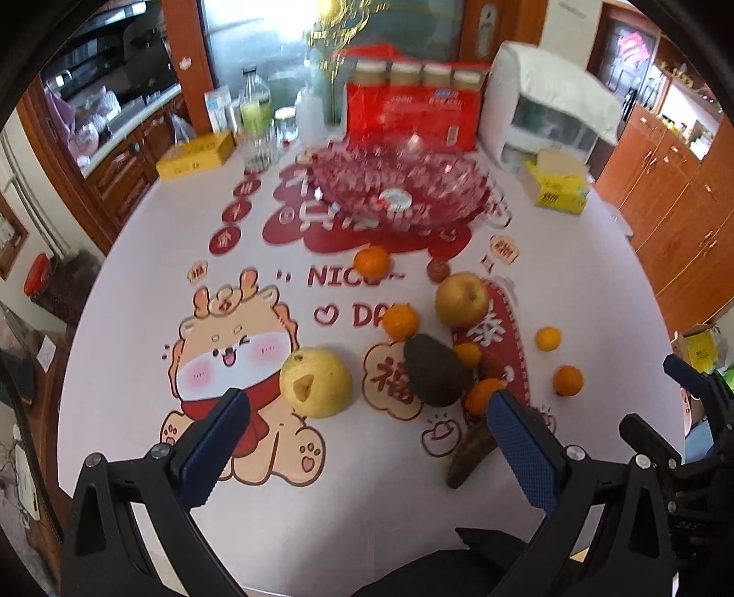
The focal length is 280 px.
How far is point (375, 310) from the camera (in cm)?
33.8
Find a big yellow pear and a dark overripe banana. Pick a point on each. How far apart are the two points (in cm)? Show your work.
Big yellow pear: at (316, 382), depth ≈ 24.0 cm
Dark overripe banana: at (472, 452), depth ≈ 23.0 cm
Offset across the image ≈ 16.1 cm
Depth offset = 24.0 - 23.0 = 1.0 cm
Straight-line distance = √(offset across the image² + depth offset²) = √(16.1² + 1.0²) = 16.1 cm
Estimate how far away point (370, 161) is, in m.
0.45
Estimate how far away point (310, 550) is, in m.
0.20
